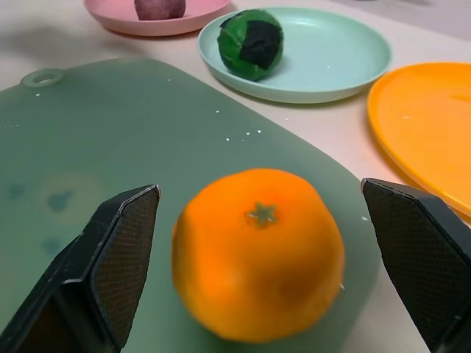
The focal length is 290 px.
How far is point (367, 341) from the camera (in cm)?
12.0
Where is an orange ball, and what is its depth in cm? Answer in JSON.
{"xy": [259, 251], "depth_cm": 9.6}
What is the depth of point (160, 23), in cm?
33.2
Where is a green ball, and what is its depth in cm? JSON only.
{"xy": [251, 36], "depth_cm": 25.0}
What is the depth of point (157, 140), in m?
0.217
